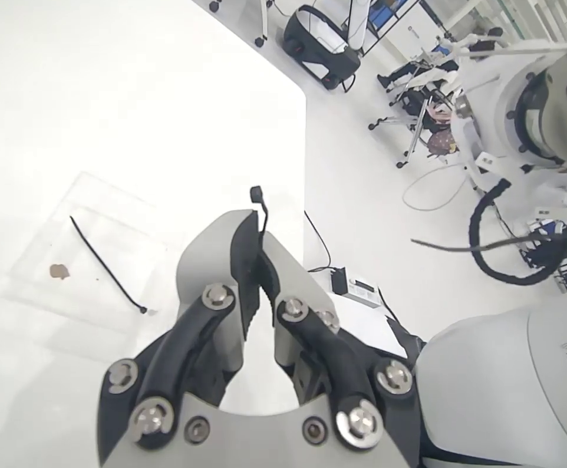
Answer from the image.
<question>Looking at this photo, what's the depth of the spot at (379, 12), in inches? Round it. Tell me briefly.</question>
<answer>Relative to the camera, the spot at (379, 12) sits at a depth of 149 inches.</answer>
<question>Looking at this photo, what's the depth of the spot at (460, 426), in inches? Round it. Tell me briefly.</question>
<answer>Relative to the camera, the spot at (460, 426) sits at a depth of 16 inches.</answer>
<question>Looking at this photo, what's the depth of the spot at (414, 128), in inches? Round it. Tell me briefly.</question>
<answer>Relative to the camera, the spot at (414, 128) sits at a depth of 129 inches.</answer>
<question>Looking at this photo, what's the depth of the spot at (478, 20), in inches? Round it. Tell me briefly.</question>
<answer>Relative to the camera, the spot at (478, 20) sits at a depth of 180 inches.</answer>
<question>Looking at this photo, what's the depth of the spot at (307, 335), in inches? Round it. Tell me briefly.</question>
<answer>Relative to the camera, the spot at (307, 335) sits at a depth of 3 inches.</answer>
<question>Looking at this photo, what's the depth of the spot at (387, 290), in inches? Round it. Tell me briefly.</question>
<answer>Relative to the camera, the spot at (387, 290) sits at a depth of 68 inches.</answer>
